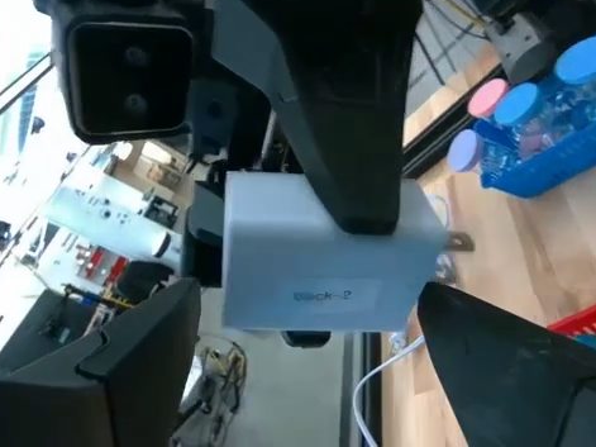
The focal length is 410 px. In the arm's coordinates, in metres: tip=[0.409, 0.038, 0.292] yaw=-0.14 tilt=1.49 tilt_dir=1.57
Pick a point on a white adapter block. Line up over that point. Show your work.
White adapter block: at (314, 277)
Going straight down, the gripper lands at: (314, 294)
Offset right in the image ≈ 0.008 m
Offset up in the image ≈ -0.004 m
Image right, in the arm's axes = (cos(yaw), sin(yaw)) = (cos(-0.14), sin(-0.14)) = (0.990, -0.140)
Image up, in the arm's axes = (-sin(yaw), cos(yaw)) = (0.140, 0.990)
Move = offset right * image right + offset up * image up = 0.008 * (0.990, -0.140) + (-0.004) * (0.140, 0.990) = (0.007, -0.005) m
Goal = tip + move = (0.409, 0.038) + (0.007, -0.005) = (0.416, 0.033) m
Distance to move = sqrt(0.007^2 + (-0.005)^2) = 0.009 m
Lined up to begin with (within 0.02 m)? 0.009 < 0.02, so yes
